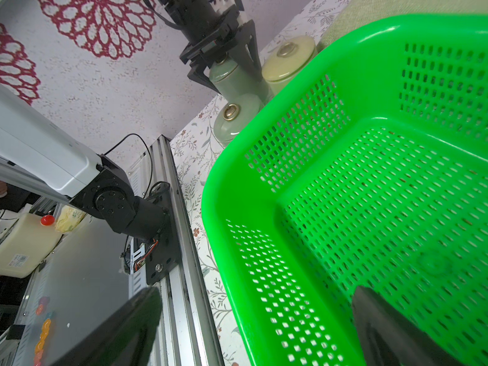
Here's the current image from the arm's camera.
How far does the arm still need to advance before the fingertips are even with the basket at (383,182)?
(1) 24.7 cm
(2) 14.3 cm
(2) 14.3 cm
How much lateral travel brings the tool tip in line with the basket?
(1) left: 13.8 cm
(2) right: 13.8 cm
(2) right: 13.8 cm
